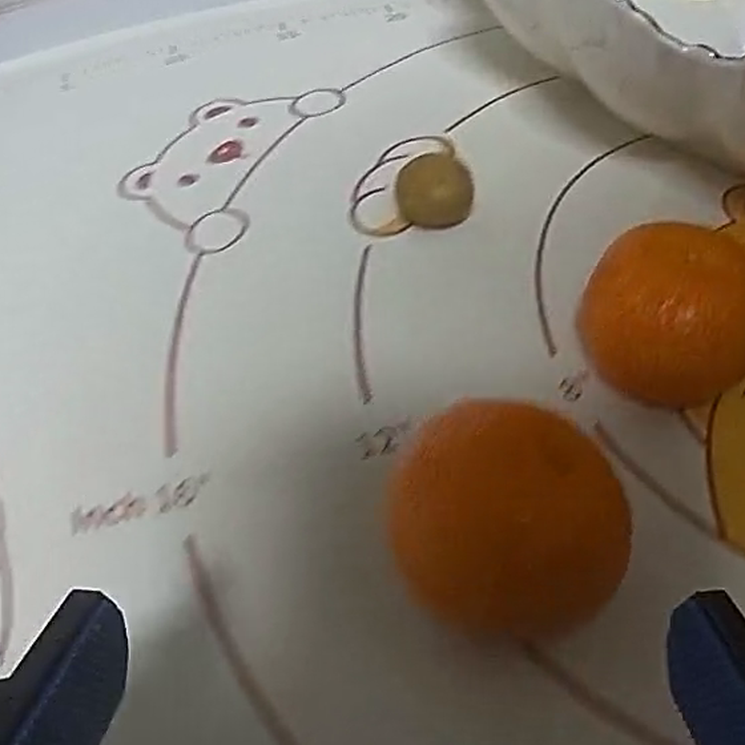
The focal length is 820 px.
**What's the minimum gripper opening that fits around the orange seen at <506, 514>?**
Approximately 0.045 m.

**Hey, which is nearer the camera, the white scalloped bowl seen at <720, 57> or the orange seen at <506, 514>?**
The orange.

